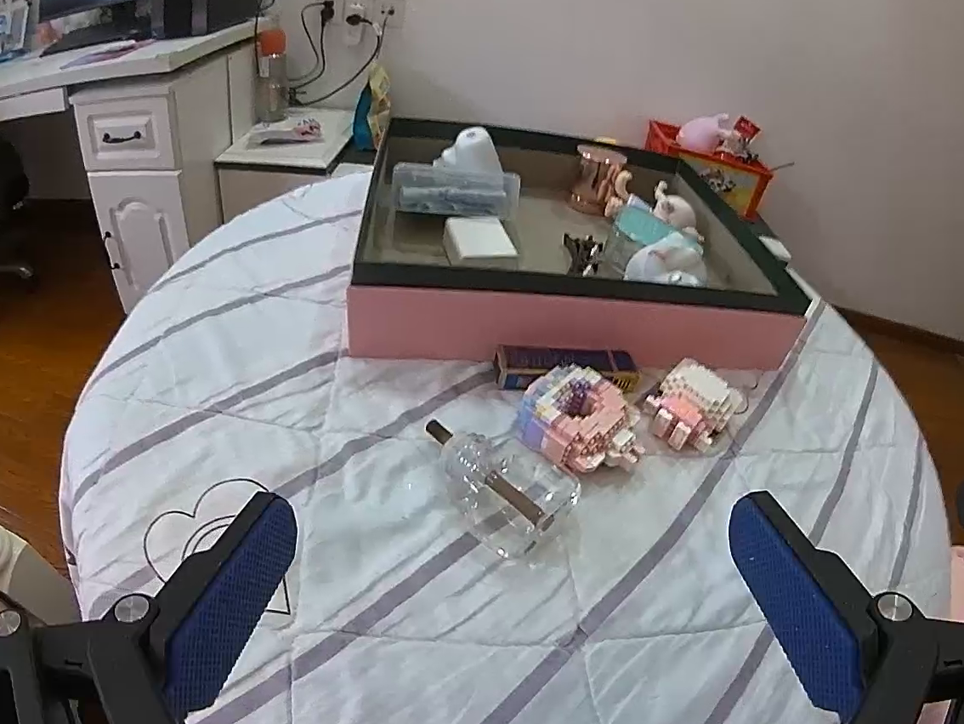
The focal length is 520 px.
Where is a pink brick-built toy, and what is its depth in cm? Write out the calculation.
Location: (574, 416)
Edge pixels: (530, 386), (636, 461)
Apparent size = √((636 − 530)² + (461 − 386)²) = 130 px
Real size ≈ 6.3 cm
Depth = focal length × real size / apparent size = 520 × 6.3 / 130 = 25.2 cm
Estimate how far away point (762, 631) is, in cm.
18.5
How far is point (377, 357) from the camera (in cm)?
27.7
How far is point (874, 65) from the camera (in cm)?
117.4
